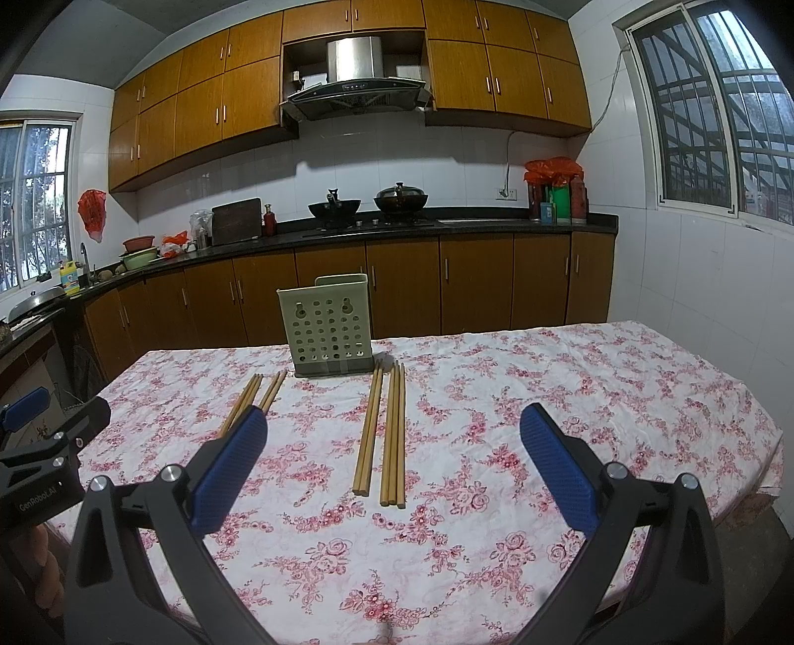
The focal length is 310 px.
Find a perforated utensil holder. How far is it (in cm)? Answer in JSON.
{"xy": [326, 316], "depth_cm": 44.0}
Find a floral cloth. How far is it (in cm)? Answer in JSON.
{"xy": [326, 565], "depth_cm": 18.2}
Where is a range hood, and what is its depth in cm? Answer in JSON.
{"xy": [357, 88], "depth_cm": 133.4}
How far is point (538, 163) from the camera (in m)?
1.792
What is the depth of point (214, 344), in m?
1.705
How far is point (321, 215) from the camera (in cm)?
168.6
